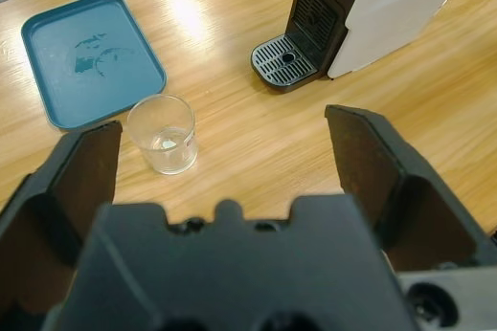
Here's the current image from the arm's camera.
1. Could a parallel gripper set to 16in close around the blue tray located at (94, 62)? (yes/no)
Yes.
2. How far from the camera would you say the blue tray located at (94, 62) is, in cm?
Around 43.9cm.
